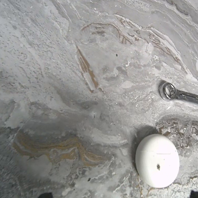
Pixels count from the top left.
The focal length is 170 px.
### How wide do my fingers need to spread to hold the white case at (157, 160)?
0.048 m

